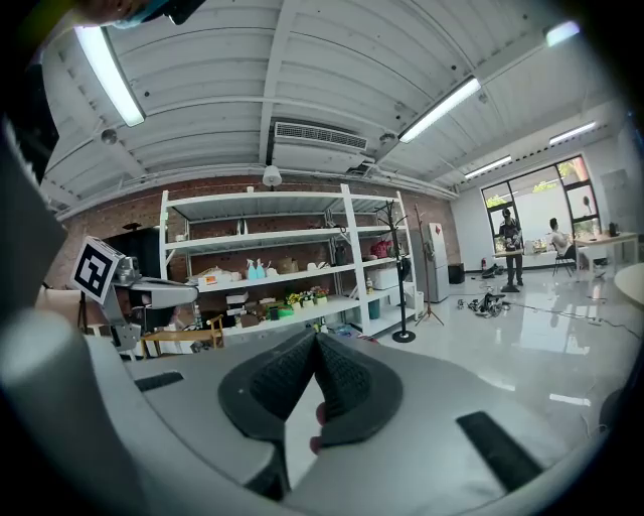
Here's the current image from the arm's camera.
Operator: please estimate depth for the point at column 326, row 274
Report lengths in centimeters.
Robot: It's 224.8cm away.
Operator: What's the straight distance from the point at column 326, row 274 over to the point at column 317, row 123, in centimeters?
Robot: Roughly 210.2cm in a straight line.
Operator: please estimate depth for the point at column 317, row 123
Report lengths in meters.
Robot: It's roughly 1.599m from the lens.
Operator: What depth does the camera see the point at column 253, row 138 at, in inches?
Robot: Estimated at 64.5in.
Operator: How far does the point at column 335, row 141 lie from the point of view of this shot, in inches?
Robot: 65.0in or so.
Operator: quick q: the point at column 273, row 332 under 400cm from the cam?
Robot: Yes
